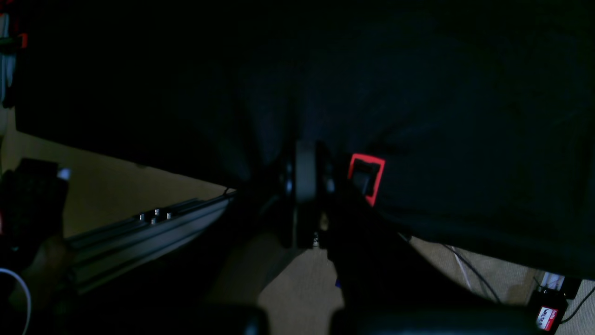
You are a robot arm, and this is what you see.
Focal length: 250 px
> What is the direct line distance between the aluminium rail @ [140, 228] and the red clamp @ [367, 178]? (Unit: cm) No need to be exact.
36 cm
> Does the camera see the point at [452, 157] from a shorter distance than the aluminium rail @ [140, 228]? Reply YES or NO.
YES
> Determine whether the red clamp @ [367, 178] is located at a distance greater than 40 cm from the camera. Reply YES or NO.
NO
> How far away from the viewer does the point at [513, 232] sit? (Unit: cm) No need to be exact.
19 cm
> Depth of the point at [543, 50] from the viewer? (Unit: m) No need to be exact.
0.17 m
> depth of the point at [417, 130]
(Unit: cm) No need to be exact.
21 cm
